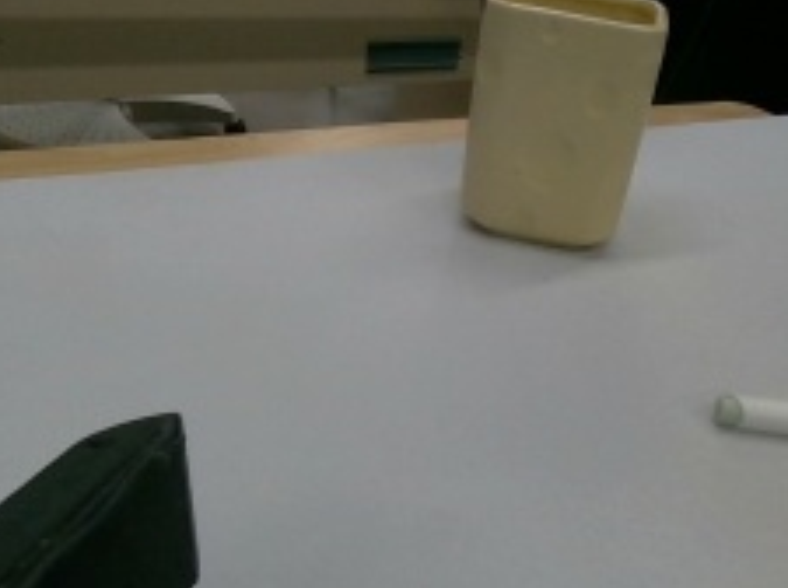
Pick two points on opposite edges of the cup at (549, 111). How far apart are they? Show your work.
Real size ≈ 7.9 cm
Edge pixels: (472, 98), (642, 127)
Size in the image = √((642 − 472)² + (127 − 98)²) = 172 px
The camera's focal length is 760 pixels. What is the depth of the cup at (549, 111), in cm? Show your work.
Distance = focal length × real size ÷ size in the image = 760 × 7.9 ÷ 172 = 34.9 cm
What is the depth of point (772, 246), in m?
0.427
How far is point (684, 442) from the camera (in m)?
0.281
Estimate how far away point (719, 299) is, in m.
0.371
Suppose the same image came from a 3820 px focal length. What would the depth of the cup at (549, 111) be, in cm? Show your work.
Distance = focal length × real size ÷ size in the image = 3820 × 7.9 ÷ 172 = 175.5 cm
